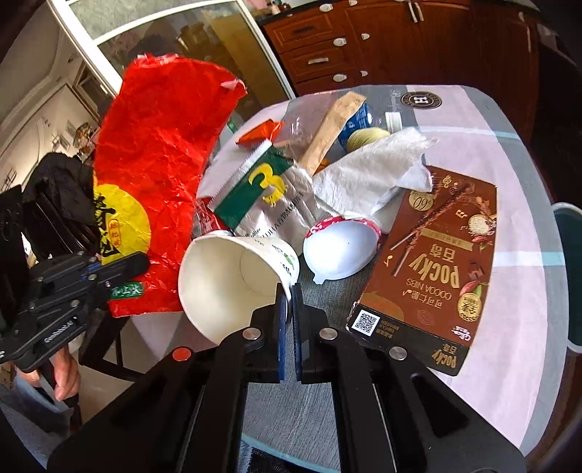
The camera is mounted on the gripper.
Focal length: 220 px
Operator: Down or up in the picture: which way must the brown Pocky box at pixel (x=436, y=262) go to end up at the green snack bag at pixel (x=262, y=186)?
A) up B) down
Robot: A
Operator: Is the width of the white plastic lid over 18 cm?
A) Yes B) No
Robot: B
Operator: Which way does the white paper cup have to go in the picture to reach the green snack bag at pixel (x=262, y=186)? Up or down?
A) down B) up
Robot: B
